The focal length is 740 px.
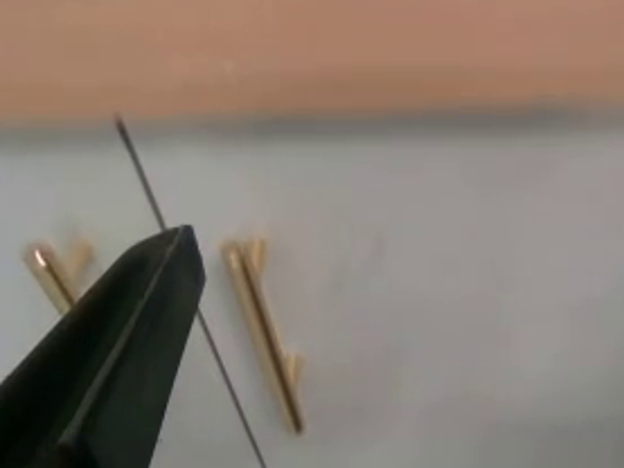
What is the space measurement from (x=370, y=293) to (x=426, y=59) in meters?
0.136

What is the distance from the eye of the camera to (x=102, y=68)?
0.821 feet

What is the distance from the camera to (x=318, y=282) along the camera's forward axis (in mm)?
336

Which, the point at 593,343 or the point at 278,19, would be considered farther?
the point at 593,343

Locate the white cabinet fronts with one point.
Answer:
(607, 381)

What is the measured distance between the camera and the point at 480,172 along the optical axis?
0.275 metres

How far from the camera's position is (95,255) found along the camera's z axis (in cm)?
33.2

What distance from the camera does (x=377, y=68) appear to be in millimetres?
237

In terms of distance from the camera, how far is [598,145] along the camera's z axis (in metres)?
0.260

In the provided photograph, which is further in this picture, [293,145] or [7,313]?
[7,313]

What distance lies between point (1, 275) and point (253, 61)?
17.7 centimetres

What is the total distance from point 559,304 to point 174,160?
0.608ft

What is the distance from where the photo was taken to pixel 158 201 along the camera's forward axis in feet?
0.987

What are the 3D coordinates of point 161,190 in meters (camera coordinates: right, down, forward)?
(-0.056, -0.016, 0.296)

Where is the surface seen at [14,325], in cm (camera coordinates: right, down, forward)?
(-14.3, 4.6, 38.4)

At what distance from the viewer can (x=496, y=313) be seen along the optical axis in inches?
13.66

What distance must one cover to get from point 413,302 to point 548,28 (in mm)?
156
